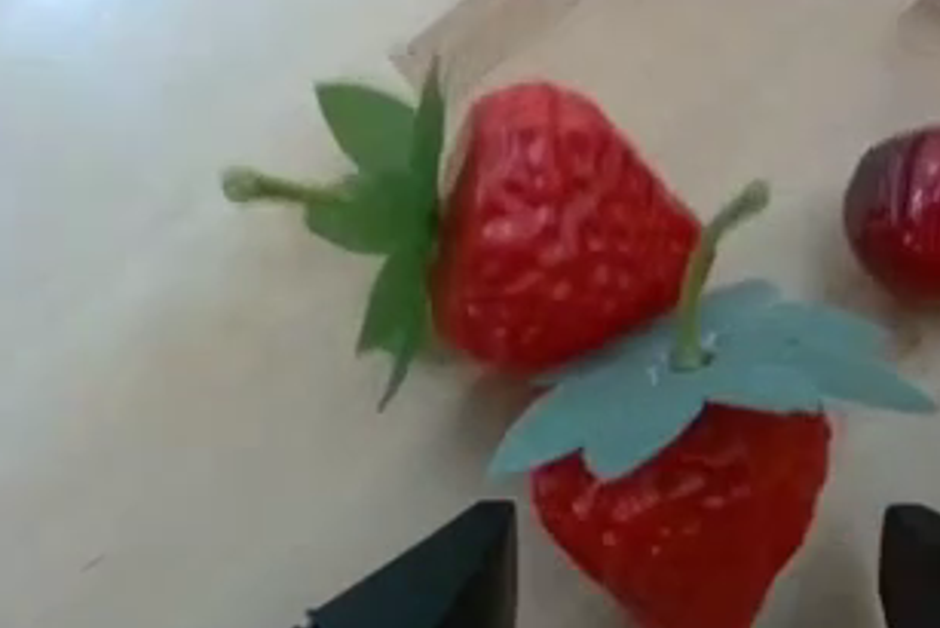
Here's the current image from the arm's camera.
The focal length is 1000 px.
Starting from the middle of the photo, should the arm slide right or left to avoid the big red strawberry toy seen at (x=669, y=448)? Left
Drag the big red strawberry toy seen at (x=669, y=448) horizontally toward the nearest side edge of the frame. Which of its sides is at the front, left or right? Right
